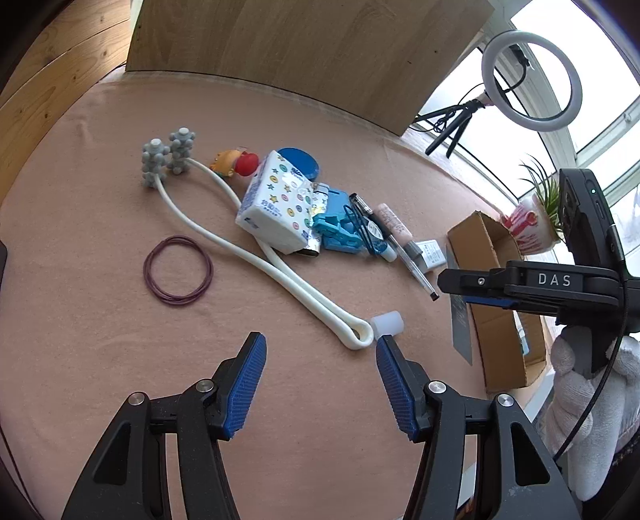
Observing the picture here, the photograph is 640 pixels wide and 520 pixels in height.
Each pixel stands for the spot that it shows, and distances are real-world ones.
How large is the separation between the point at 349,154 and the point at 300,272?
0.672 ft

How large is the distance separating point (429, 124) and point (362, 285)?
619 millimetres

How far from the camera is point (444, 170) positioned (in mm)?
468

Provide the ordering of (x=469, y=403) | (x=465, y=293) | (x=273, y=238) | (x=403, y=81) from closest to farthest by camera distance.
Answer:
(x=469, y=403)
(x=465, y=293)
(x=273, y=238)
(x=403, y=81)

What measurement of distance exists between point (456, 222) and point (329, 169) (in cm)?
25.9

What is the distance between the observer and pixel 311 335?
0.18 meters

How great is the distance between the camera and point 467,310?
295 mm

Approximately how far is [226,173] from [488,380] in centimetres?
39.4

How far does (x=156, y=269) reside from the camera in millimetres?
146

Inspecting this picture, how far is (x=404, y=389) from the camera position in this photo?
7.5cm

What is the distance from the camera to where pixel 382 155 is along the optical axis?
357mm

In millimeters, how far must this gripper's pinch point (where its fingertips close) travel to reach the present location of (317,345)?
54

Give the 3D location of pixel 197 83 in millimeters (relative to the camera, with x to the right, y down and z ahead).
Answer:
(-182, -278, 249)

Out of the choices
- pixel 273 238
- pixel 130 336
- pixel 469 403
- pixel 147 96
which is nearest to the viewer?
pixel 469 403

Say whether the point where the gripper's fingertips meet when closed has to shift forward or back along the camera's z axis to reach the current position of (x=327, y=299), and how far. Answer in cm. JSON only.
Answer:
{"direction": "forward", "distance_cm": 5.9}

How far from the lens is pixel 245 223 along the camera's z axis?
0.17m

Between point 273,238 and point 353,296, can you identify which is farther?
point 353,296

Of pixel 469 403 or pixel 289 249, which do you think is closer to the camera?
pixel 469 403

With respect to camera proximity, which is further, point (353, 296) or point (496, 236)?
point (496, 236)

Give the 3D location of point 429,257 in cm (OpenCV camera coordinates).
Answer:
(12.1, -1.6, 25.6)

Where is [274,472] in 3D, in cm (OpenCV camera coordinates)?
(-3.2, 13.6, 12.5)

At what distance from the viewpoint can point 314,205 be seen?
22.2 cm

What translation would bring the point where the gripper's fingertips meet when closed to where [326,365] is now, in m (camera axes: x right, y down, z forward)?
(0.005, 0.035, 0.047)

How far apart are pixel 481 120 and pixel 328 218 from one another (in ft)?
2.46

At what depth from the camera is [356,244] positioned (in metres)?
0.22

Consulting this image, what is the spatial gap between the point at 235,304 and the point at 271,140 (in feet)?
0.65

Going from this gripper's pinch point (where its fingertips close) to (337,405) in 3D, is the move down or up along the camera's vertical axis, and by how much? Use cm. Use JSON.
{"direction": "down", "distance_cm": 6.6}
